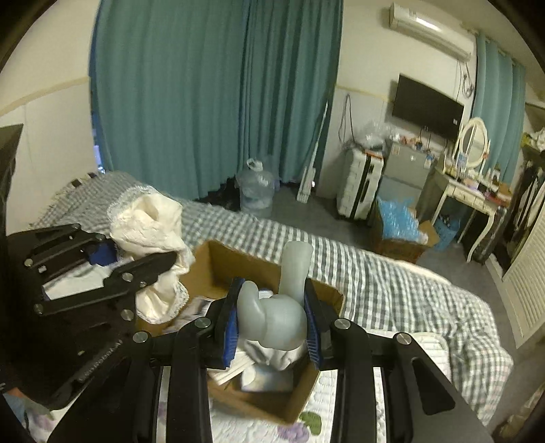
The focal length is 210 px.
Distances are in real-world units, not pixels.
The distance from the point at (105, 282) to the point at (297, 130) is 213 cm.
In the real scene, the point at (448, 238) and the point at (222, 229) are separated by 199 cm, point to point.
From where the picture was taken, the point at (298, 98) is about 174 cm away.
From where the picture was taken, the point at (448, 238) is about 143 cm away.
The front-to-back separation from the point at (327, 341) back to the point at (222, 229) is 43 cm.
